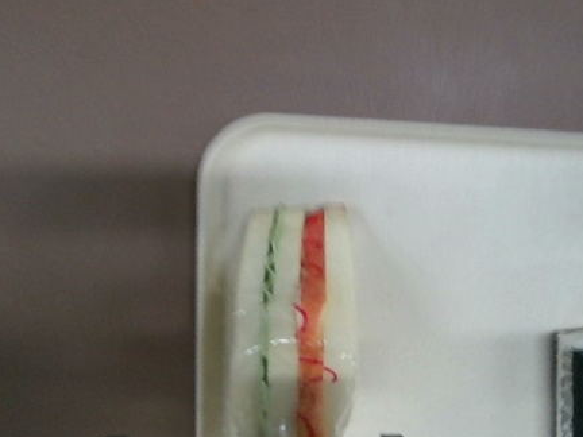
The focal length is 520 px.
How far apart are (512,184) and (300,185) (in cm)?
10.8

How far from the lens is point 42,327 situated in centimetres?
27.7

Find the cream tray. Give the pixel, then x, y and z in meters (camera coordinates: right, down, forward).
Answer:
(498, 208), at (0.107, -0.005, 0.263)

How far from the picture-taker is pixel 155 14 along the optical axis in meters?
0.256

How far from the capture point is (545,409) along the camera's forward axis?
0.908 feet

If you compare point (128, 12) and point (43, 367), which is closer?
point (128, 12)

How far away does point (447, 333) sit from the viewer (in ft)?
0.893

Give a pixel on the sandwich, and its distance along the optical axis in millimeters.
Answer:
(296, 370), 184 millimeters

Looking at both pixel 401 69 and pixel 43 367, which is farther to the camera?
pixel 43 367

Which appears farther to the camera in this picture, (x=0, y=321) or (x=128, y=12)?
(x=0, y=321)

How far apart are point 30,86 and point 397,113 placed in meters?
0.178

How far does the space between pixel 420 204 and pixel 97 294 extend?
6.76 inches

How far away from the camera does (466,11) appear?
0.832 ft

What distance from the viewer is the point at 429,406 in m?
0.277

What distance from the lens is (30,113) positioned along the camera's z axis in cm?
26.4

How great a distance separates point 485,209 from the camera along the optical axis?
0.865 ft

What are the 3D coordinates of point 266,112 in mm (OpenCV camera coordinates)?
(-12, -52, 261)

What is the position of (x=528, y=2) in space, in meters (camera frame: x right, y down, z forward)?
(0.116, -0.106, 0.252)

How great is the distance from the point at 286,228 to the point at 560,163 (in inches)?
5.98
